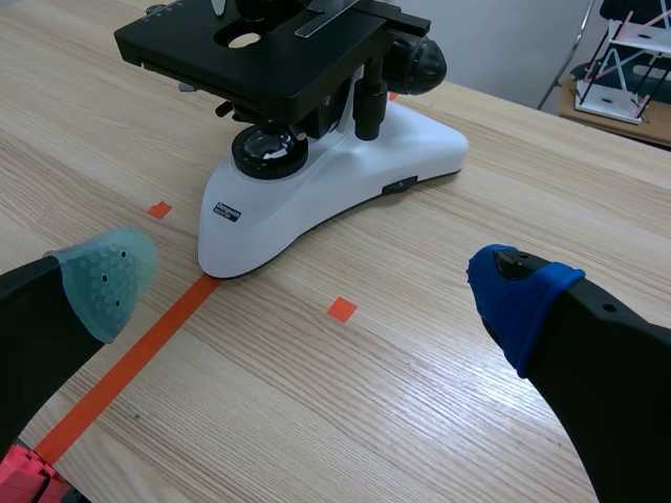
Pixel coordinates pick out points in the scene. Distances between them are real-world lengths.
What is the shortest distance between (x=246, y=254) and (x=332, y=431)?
154mm

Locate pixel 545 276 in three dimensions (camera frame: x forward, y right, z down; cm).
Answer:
(8.9, 4.4, 0.6)

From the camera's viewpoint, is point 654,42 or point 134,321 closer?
point 134,321

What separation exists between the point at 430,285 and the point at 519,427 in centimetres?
13.1

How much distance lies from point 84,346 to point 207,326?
25.3cm

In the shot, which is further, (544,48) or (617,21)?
(544,48)

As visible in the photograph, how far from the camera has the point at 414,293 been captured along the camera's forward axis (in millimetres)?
363

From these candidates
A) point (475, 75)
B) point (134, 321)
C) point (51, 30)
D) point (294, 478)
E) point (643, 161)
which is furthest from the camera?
point (475, 75)

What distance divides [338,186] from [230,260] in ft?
0.380

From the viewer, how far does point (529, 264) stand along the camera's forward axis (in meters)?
0.095

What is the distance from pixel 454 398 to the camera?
30.9 centimetres

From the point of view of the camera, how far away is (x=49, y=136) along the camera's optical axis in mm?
478

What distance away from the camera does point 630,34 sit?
93.6 cm

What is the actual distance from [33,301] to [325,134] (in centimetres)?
31.9

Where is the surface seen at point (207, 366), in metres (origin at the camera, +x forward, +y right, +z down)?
(0.318, -0.105, 0.091)

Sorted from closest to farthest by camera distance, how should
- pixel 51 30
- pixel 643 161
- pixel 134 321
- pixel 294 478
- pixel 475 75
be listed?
pixel 294 478, pixel 134 321, pixel 643 161, pixel 51 30, pixel 475 75

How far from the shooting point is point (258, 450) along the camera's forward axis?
283 mm

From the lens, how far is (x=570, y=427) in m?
0.084

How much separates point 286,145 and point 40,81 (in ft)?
1.429

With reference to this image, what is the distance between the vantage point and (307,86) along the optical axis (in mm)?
225

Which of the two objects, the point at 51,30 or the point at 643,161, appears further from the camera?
the point at 51,30

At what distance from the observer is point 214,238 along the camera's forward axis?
33.9 centimetres

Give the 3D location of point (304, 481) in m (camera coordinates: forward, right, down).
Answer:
(0.272, -0.025, 0.156)
